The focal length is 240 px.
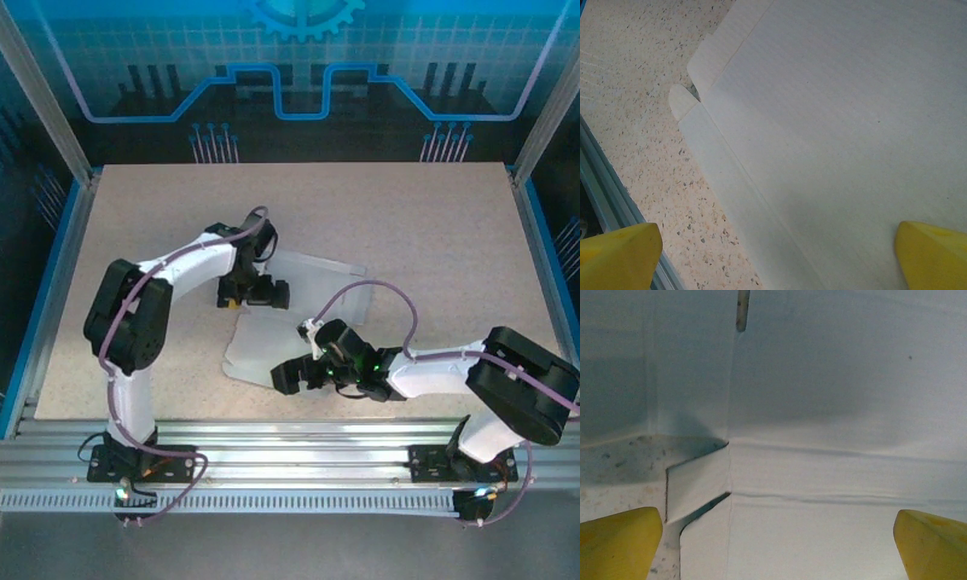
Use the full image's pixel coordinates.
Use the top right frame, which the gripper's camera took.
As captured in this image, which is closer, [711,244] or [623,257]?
[623,257]

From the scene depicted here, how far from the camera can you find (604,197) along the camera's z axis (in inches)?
10.02

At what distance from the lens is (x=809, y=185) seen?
122 millimetres

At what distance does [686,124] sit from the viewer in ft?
0.618

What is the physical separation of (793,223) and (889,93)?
0.258 ft

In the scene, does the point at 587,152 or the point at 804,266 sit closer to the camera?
the point at 804,266

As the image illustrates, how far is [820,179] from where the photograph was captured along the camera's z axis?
0.392 ft

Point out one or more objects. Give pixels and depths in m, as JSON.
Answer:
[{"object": "sheet", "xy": [840, 121], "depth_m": 0.119}]

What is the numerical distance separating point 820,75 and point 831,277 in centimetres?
10.2

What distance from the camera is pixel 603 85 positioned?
0.972ft

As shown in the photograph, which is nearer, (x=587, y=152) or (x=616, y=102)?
(x=616, y=102)

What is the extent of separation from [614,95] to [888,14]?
0.291 metres

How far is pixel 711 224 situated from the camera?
6.13 inches

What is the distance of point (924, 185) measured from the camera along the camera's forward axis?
0.095 metres

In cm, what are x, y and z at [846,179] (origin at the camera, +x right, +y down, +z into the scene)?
(3.4, 1.5, 11.2)

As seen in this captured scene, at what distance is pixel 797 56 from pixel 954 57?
76 mm

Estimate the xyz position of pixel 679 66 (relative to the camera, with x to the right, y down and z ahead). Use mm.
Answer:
(-84, -72, 209)

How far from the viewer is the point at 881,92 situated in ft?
0.362
